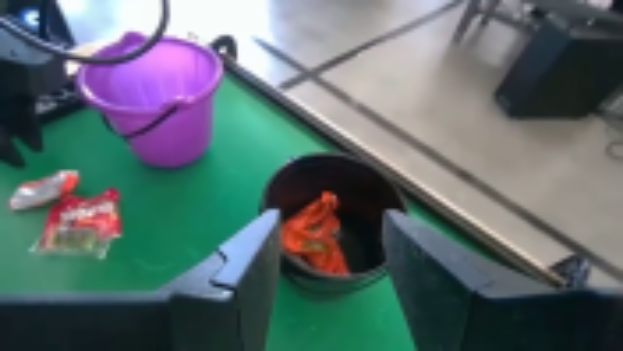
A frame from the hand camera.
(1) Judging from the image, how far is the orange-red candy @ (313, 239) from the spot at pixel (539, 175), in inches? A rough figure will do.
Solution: 74
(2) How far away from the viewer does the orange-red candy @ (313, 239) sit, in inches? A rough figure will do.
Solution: 15
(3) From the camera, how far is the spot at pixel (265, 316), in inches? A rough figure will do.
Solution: 3
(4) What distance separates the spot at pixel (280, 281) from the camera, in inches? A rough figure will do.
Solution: 15
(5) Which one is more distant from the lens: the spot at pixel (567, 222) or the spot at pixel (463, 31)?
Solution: spot at pixel (463, 31)
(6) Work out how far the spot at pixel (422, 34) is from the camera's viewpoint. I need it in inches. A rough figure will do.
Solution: 105
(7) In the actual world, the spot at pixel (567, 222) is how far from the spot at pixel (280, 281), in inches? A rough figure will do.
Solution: 70
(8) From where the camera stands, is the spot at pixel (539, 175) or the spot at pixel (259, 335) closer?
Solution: spot at pixel (259, 335)
